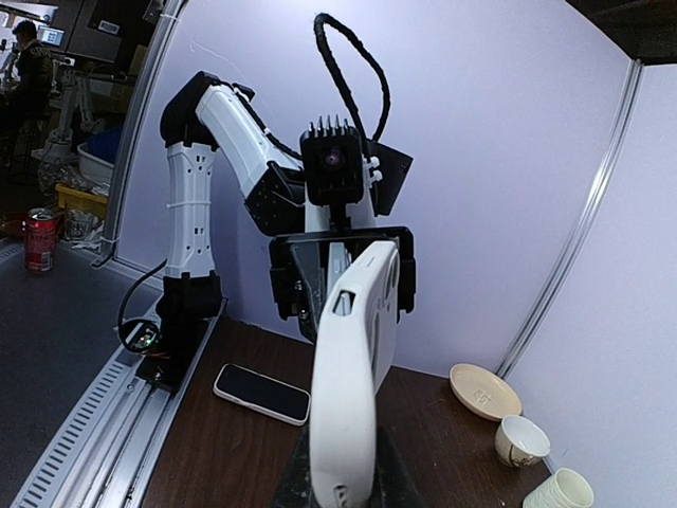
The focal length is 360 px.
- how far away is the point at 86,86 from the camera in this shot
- 924 millimetres
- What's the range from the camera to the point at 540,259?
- 780 millimetres
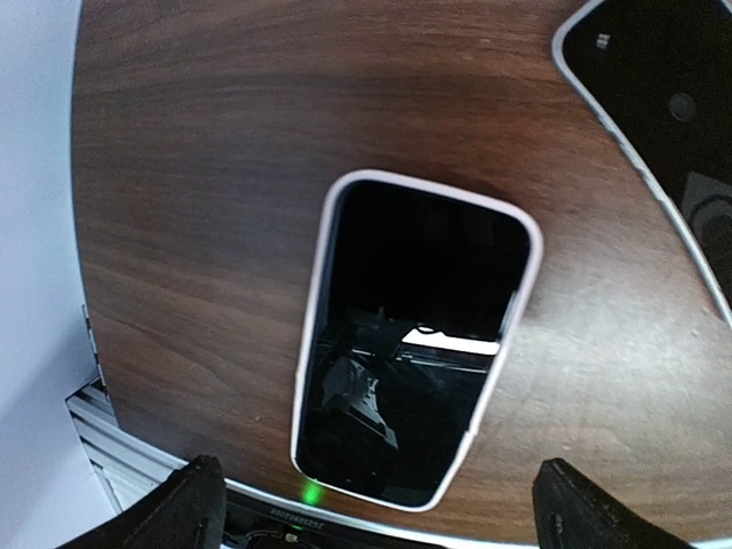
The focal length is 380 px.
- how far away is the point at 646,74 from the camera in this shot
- 93 millimetres
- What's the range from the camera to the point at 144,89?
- 142 millimetres
